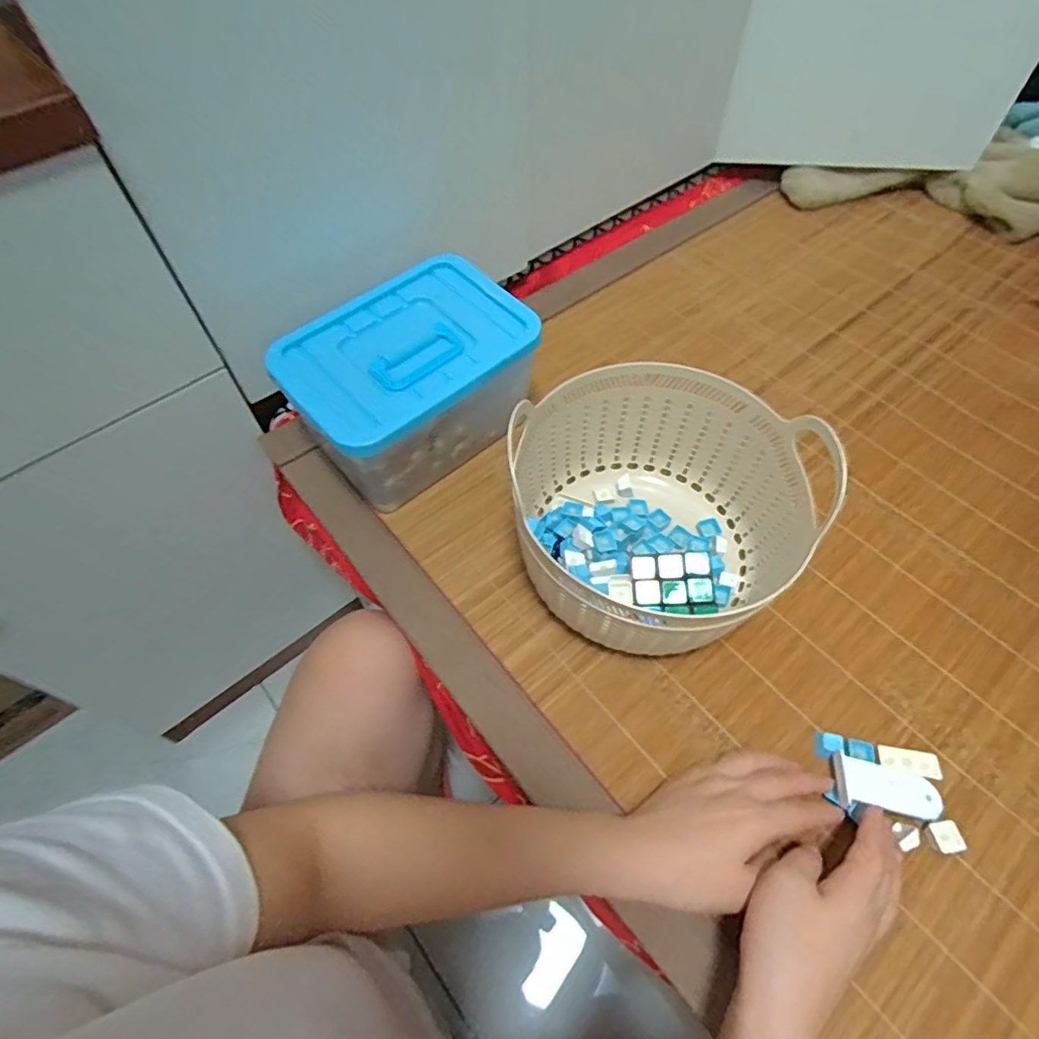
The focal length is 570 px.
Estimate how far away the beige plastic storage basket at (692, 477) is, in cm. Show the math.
Edges: (511, 492), (847, 492)
Real span ≈ 28.4 cm
Apparent span = 847 - 511 = 336 px
Distance = focal length · real span / apparent span = 570 · 28.4 / 336 = 48.2 cm
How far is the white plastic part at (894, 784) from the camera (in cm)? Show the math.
Edges: (832, 777), (943, 809)
Real span ≈ 8.3 cm
Apparent span = √((943 - 832)² + (809 - 777)²) = 116 px
Distance = focal length · real span / apparent span = 570 · 8.3 / 116 = 40.8 cm
